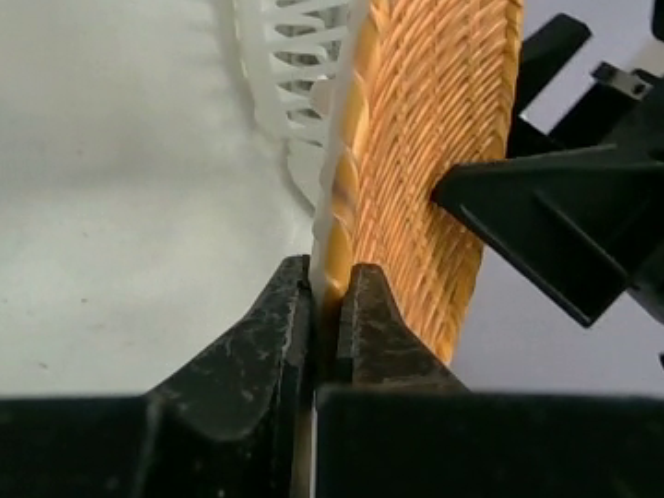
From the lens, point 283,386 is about 3 in away.
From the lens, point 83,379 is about 13 in away.
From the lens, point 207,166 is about 18 in away.
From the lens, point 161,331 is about 16 in away.
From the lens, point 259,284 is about 20 in away.
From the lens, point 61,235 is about 13 in away.
